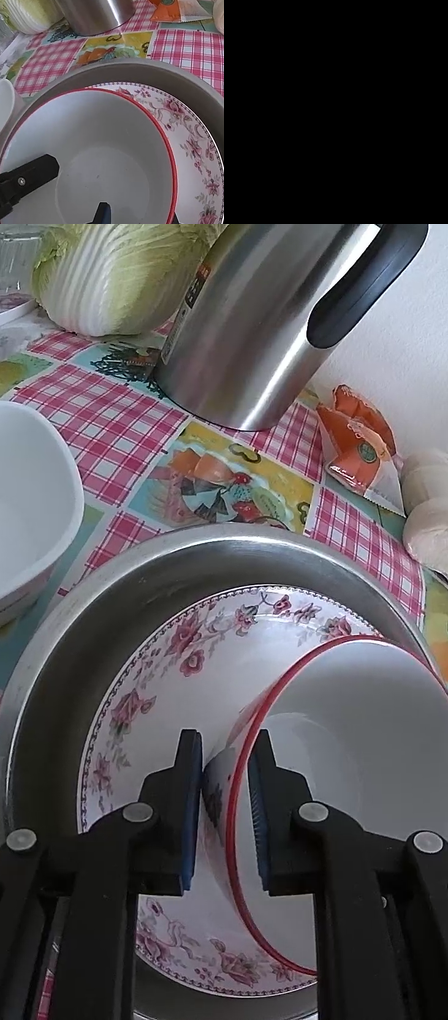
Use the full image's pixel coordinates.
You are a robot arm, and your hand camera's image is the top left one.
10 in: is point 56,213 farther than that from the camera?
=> no
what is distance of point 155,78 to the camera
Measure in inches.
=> 6.4
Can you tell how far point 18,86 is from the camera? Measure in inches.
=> 12.9
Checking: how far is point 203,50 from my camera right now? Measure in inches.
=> 9.0
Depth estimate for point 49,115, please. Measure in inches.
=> 5.2
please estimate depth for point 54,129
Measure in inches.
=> 5.4
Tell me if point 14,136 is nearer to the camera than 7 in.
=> yes
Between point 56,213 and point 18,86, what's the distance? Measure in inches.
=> 10.3
